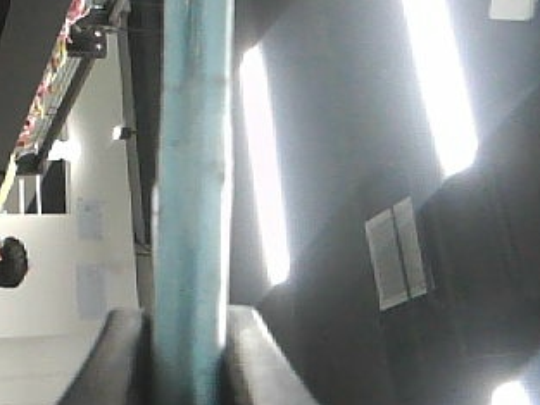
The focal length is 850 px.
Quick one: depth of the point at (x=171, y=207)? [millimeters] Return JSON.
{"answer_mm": 100}
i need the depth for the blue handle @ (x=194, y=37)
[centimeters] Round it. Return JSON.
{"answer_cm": 9}
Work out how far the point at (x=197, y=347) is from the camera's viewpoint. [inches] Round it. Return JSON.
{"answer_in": 4}
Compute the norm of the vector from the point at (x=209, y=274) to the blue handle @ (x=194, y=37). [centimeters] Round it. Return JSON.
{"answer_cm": 3}
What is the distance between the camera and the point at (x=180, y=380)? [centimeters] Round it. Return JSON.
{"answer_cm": 10}
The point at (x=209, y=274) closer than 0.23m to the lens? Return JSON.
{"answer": true}
